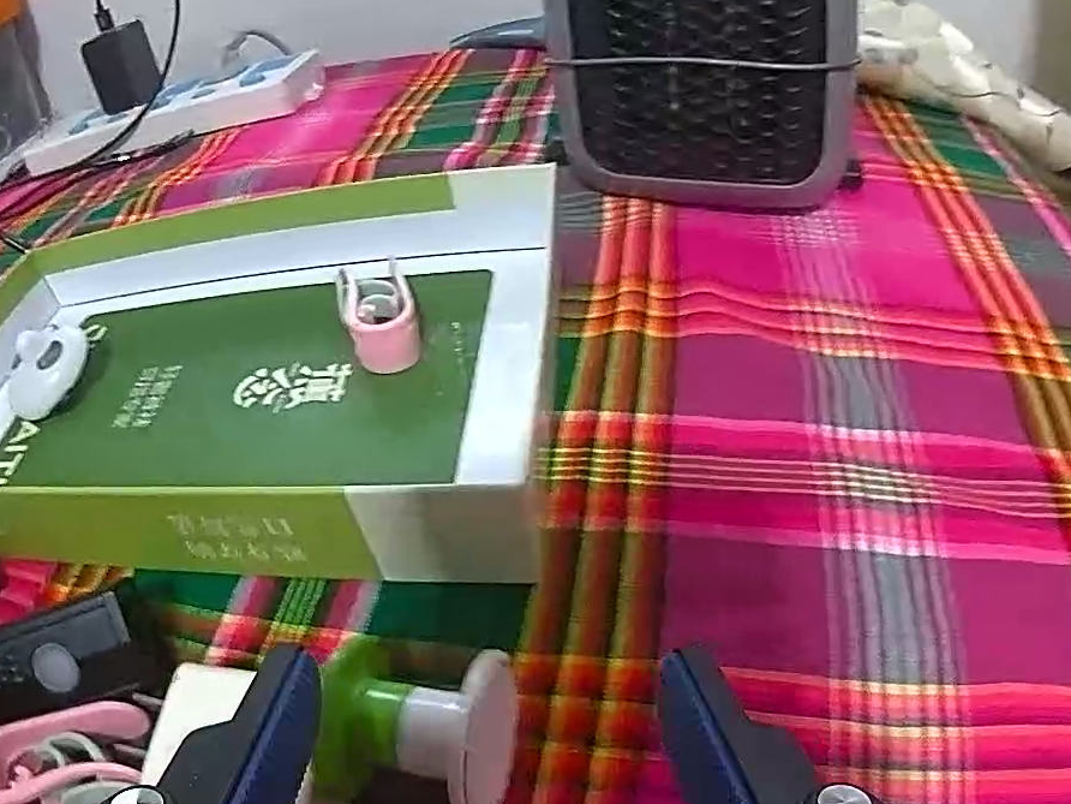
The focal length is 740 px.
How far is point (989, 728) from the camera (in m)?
0.123
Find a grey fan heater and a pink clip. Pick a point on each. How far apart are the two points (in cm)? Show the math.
Grey fan heater: at (704, 22), depth: about 21.3 cm
Pink clip: at (377, 309), depth: about 23.0 cm
Difference in the image plane: about 15.1 cm
Depth difference = 23.0 - 21.3 = 1.7 cm
Total distance = sqrt(difference in the image plane^2 + depth difference^2) = sqrt(15.1^2 + 1.7^2) = 15.2 cm
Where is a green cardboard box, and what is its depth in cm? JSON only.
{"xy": [223, 434], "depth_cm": 22.2}
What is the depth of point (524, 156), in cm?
32.8
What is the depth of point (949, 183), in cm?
27.5
